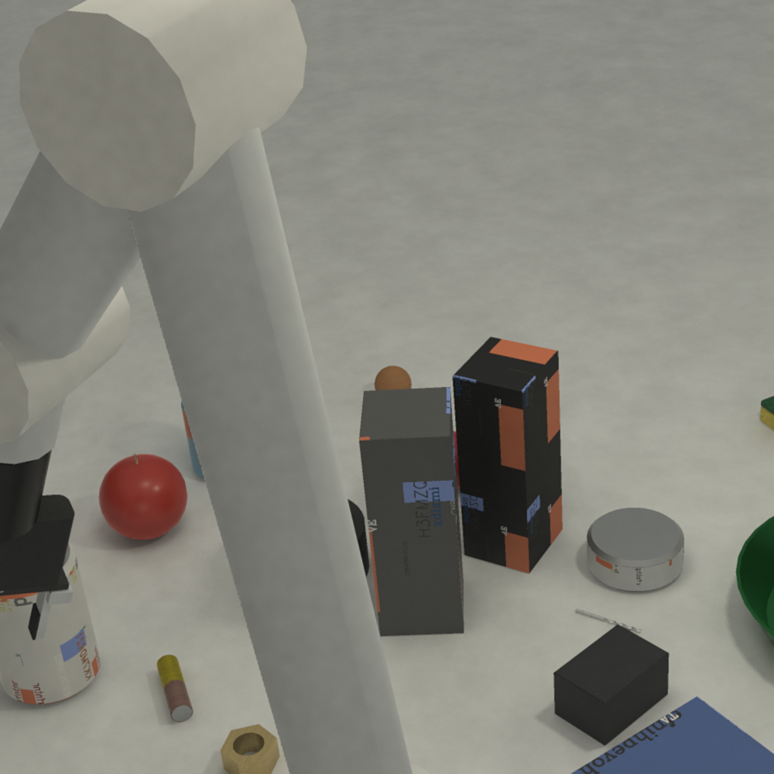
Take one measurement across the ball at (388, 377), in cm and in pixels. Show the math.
True size ≈ 3.6 cm
Endpoints: (375, 377), (409, 377)
Size in the image = 409 − 375 = 34 px
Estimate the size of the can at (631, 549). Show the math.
True size ≈ 8.3 cm
Endpoints: (587, 549), (683, 549)
Size in the image = 683 − 587 = 96 px
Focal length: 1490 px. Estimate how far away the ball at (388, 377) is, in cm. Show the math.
Distance from the camera = focal length × true size / size in the image = 1490 × 3.6 / 34 = 157.8 cm
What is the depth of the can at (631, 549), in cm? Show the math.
Distance from the camera = focal length × true size / size in the image = 1490 × 8.3 / 96 = 128.8 cm
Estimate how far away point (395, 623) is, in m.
1.270
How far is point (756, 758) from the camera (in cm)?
102.3
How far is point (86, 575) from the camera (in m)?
1.385
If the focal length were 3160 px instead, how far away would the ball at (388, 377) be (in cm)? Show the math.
Distance from the camera = focal length × true size / size in the image = 3160 × 3.6 / 34 = 334.6 cm
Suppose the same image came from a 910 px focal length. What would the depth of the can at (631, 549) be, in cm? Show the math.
Distance from the camera = focal length × true size / size in the image = 910 × 8.3 / 96 = 78.7 cm
